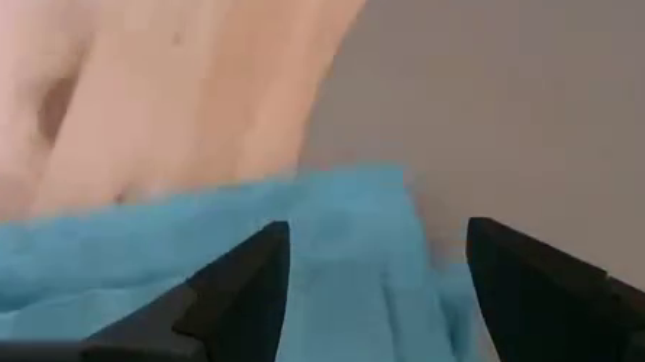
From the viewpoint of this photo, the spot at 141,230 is 0.152m away.
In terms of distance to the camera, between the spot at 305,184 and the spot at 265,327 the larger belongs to the spot at 305,184.
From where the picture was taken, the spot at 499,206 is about 0.156m away.
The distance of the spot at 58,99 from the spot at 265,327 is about 0.129m.
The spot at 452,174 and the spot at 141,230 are 0.104m apart.
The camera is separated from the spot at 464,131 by 0.160m.
